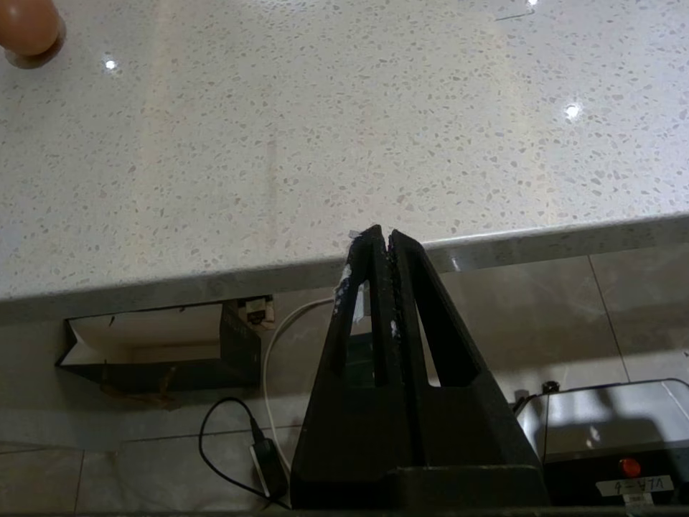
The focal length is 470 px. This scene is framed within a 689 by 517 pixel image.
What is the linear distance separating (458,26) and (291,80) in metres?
0.11

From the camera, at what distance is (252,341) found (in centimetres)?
111.7

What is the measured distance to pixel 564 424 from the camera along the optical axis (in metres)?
0.76

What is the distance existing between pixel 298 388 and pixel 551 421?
0.57 metres

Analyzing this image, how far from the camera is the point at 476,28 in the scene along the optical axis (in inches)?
11.75

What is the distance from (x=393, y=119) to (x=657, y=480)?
2.477 feet

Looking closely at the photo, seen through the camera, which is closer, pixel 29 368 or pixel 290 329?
pixel 29 368

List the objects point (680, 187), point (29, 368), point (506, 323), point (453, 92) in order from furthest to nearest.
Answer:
point (506, 323), point (29, 368), point (453, 92), point (680, 187)

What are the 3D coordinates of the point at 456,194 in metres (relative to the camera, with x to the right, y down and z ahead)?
(0.060, -0.034, 0.250)

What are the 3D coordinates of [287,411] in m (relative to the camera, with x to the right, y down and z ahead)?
(-0.134, 0.358, 1.082)

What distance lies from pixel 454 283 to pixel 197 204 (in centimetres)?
94.4

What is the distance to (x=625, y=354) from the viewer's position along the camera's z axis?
1026 mm

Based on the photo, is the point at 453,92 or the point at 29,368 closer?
the point at 453,92

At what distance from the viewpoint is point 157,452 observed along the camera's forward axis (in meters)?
1.10

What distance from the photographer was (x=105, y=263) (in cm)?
26.0

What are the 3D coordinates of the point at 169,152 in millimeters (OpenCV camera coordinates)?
(-109, -66, 287)

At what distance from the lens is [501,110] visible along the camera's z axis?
0.883ft

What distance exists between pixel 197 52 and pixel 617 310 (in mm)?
1082

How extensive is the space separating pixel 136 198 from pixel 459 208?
0.19 metres

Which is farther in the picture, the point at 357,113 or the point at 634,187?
the point at 357,113

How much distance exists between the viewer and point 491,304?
1110mm

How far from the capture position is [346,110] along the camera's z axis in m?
0.28

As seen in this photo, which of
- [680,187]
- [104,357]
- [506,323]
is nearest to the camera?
[680,187]
